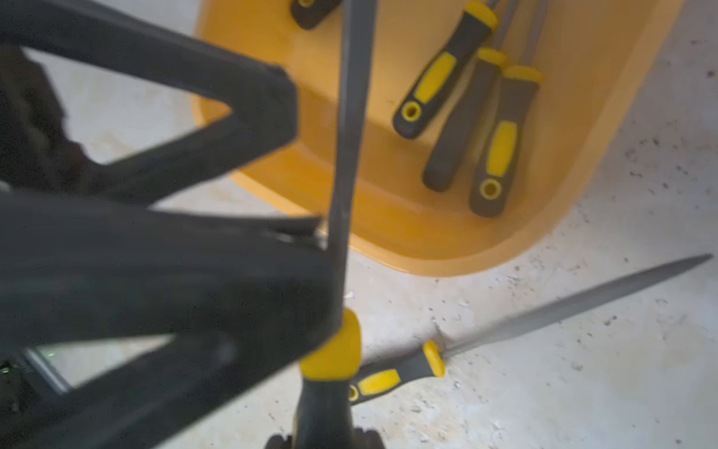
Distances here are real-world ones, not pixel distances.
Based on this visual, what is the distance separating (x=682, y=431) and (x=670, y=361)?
0.090ft

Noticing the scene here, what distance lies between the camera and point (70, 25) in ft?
0.226

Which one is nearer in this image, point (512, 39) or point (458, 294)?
point (512, 39)

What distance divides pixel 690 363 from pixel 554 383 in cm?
5.1

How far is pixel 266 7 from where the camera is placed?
0.671 feet

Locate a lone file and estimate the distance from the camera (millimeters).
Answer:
(559, 313), 190 millimeters

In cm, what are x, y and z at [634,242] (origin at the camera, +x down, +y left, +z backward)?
(0.7, -11.6, -17.8)

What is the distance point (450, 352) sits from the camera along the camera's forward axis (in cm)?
20.4

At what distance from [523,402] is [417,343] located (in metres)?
0.054

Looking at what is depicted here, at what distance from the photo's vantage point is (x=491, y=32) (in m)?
0.184

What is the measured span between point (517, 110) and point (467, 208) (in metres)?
0.046

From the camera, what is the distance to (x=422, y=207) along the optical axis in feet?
0.658

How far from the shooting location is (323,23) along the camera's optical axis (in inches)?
8.36

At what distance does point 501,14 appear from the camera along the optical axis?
0.184 metres

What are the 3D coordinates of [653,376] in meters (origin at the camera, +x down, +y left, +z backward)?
(0.060, -0.124, -0.181)

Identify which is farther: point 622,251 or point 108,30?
point 622,251

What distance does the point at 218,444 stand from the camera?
0.268 metres

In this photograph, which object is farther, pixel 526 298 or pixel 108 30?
pixel 526 298
